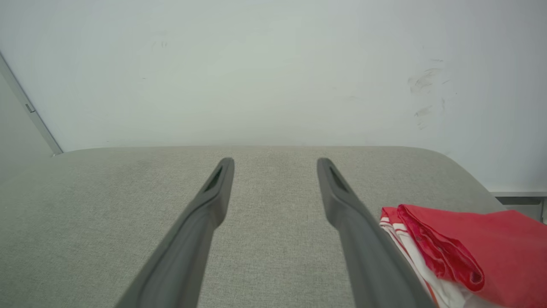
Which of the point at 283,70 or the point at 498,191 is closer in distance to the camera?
the point at 283,70

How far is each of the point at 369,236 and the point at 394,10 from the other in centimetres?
63.2

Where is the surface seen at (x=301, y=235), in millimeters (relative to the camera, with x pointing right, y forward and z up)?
(40, 284, -115)

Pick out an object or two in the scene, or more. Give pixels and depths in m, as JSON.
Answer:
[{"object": "garment", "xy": [470, 253], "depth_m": 0.210}]

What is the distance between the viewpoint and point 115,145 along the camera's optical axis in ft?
2.715

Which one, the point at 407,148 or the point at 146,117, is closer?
the point at 407,148

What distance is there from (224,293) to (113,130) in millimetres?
822

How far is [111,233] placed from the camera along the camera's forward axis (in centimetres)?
30.9

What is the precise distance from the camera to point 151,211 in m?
0.343

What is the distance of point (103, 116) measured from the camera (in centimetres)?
76.3

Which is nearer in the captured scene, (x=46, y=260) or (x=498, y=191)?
(x=46, y=260)

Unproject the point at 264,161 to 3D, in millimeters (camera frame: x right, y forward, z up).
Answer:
(-16, 455, -23)

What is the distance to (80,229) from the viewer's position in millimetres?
320

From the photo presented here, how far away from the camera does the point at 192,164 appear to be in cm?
46.7

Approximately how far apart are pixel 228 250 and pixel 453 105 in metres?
0.712

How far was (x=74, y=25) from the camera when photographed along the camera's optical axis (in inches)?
23.99

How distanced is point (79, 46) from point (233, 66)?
20.22 inches

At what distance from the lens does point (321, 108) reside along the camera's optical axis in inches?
25.27
